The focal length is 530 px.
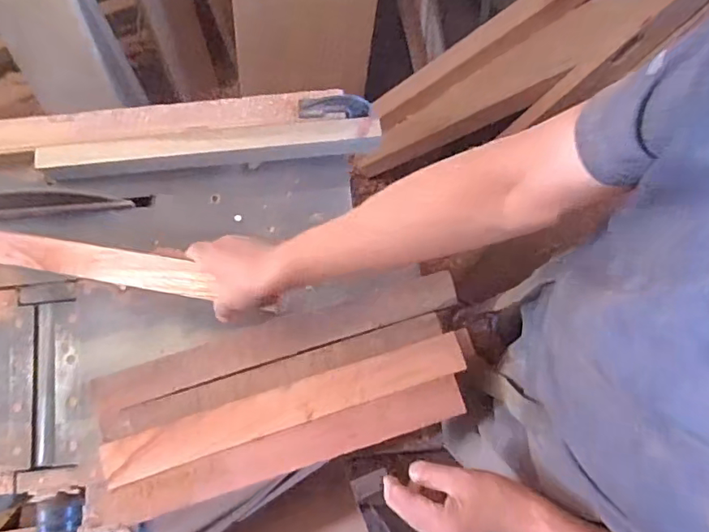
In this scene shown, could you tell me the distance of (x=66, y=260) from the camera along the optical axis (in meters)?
0.66

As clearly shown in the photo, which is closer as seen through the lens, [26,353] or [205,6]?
[26,353]

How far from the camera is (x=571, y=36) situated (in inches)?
39.82

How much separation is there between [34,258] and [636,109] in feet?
2.20

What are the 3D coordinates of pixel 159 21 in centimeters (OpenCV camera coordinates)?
(-51.4, -64.4, 140.7)

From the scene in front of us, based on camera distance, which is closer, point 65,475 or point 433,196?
point 433,196

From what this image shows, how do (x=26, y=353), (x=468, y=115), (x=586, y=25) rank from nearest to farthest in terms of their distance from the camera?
(x=26, y=353)
(x=586, y=25)
(x=468, y=115)

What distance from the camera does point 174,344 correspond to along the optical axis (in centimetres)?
68.3

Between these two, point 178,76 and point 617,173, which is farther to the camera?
point 178,76

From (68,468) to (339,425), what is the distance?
0.35 meters

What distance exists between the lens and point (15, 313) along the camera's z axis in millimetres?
714

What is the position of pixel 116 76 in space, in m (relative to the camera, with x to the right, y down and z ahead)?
(-0.547, -0.435, 1.227)

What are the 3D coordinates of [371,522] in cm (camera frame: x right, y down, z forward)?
(3.2, 49.5, 102.9)

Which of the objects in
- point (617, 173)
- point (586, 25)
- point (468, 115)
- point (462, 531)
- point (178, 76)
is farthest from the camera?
point (178, 76)

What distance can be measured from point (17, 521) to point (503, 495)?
1.16 m

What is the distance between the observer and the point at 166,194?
2.469 feet

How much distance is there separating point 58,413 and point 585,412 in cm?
61.4

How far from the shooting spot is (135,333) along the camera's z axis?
0.70m

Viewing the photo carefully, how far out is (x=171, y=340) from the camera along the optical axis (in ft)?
2.25

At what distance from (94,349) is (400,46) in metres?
0.97

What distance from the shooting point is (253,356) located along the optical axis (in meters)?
0.65

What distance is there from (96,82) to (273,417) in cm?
95.5

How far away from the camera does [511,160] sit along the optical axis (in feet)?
1.33
